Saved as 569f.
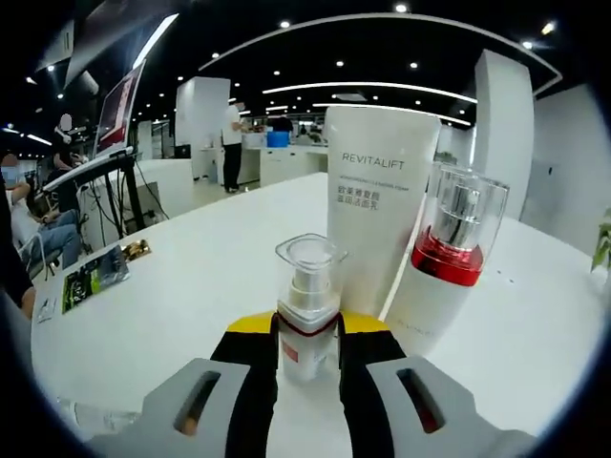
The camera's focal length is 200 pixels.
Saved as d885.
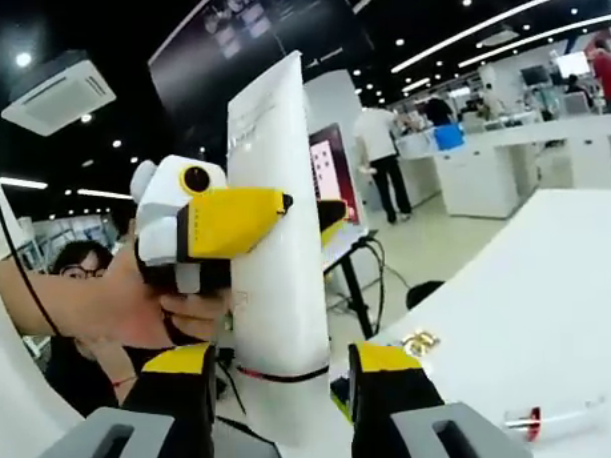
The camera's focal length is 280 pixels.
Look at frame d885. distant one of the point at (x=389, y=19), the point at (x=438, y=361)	The point at (x=389, y=19)
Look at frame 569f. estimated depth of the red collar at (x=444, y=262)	7 cm
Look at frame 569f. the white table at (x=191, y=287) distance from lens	22 cm
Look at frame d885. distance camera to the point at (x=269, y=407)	10 cm
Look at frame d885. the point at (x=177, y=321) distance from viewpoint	19 cm
